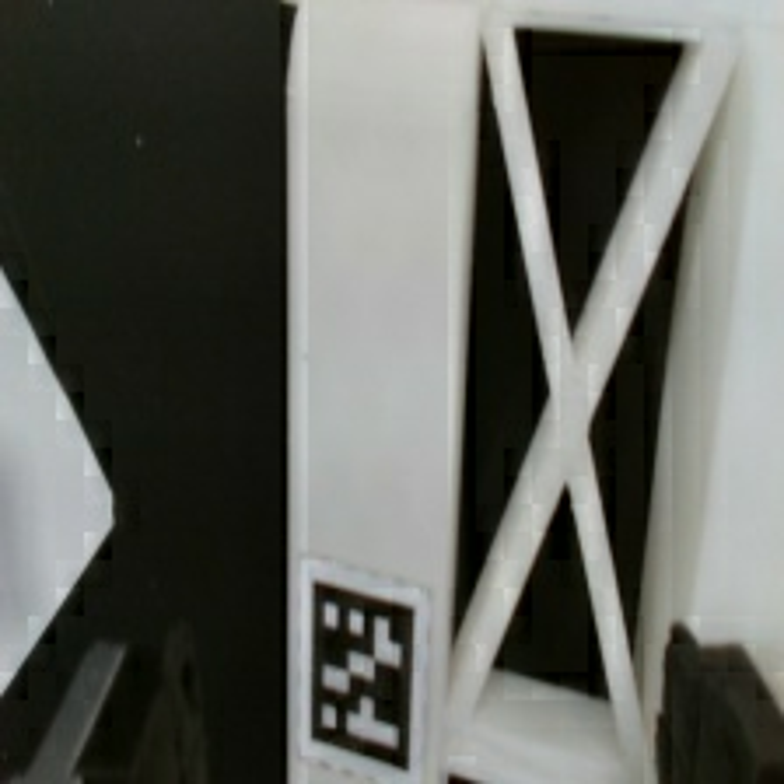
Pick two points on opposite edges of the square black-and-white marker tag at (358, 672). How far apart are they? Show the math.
Real span ≈ 2.5 cm
Opposite edges: (302, 672), (425, 672)
Span in pixels = 425 - 302 = 123 px
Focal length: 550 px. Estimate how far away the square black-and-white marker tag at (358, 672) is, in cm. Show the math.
Depth = focal length · real span / span in pixels = 550 · 2.5 / 123 = 11.2 cm
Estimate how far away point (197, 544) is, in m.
0.147
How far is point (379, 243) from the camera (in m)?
0.092
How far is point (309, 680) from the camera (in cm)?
11.0
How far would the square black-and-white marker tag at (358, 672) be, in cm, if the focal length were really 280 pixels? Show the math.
Depth = focal length · real span / span in pixels = 280 · 2.5 / 123 = 5.7 cm
